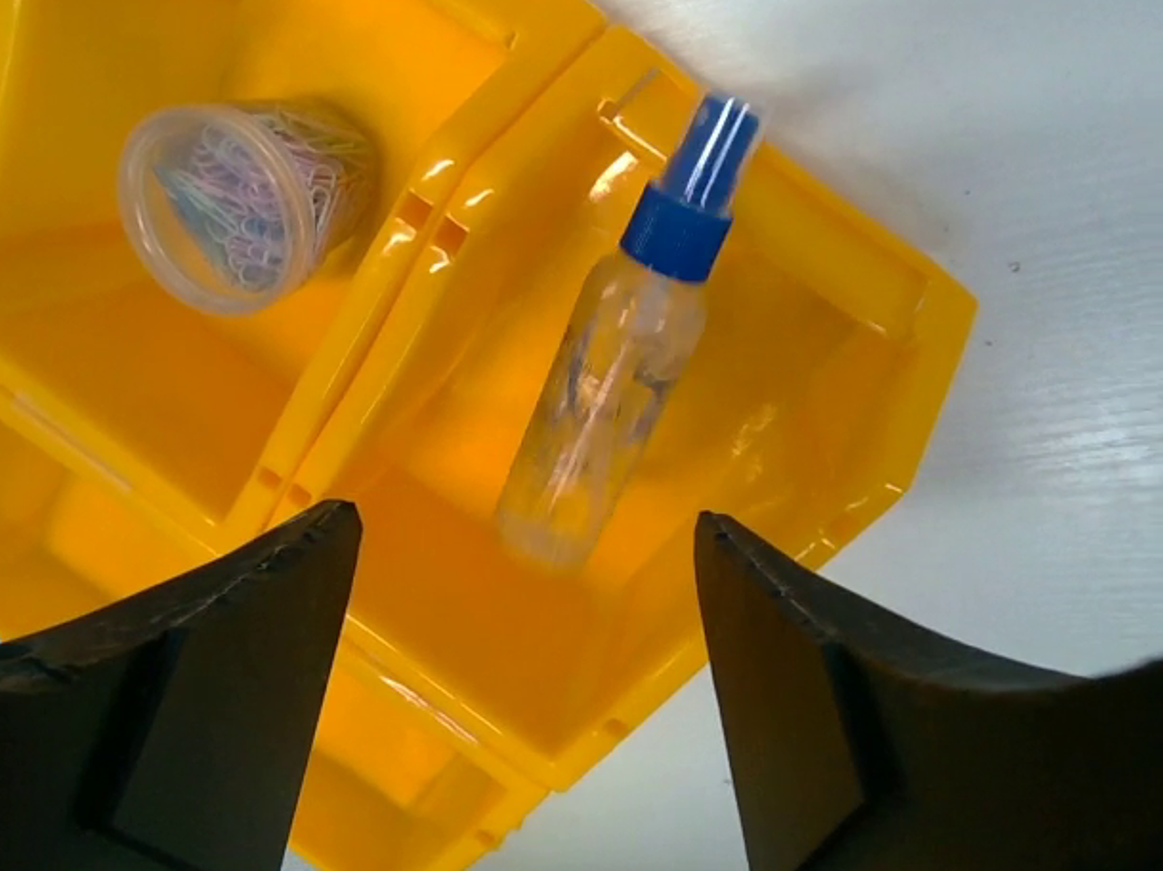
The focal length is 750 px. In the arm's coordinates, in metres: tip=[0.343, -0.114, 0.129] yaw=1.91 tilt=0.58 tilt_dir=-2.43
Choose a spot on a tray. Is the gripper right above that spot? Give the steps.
Tray: at (858, 260)
Spot straight below the gripper: (576, 435)
Offset right in the picture ≈ 0.067 m
Offset up in the picture ≈ 0.045 m
Picture right, in the arm's axes = (cos(yaw), sin(yaw)) = (cos(1.91), sin(1.91)) = (-0.333, 0.943)
Picture up, in the arm's axes = (-sin(yaw), cos(yaw)) = (-0.943, -0.333)
Move = offset right · picture right + offset up · picture up = 0.067 · (-0.333, 0.943) + 0.045 · (-0.943, -0.333) = (-0.065, 0.048) m
Goal = tip + move = (0.343, -0.114) + (-0.065, 0.048) = (0.278, -0.066) m
Distance to move = √((-0.065)² + 0.048²) = 0.081 m
Lined up (within 0.02 m)? 0.081 ≥ 0.02, so no
